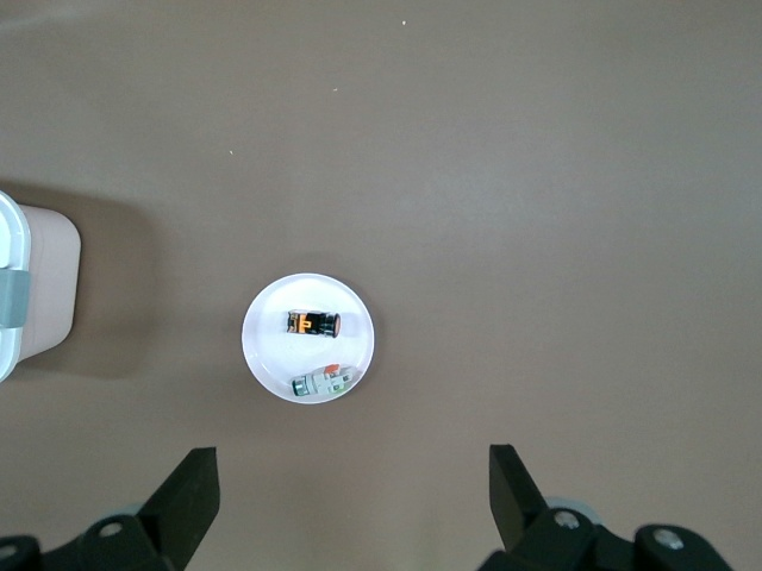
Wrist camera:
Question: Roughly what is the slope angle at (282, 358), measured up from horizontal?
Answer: approximately 2°

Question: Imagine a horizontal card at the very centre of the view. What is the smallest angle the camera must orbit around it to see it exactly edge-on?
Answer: approximately 85°

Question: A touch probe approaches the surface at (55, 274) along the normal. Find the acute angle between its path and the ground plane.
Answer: approximately 10°

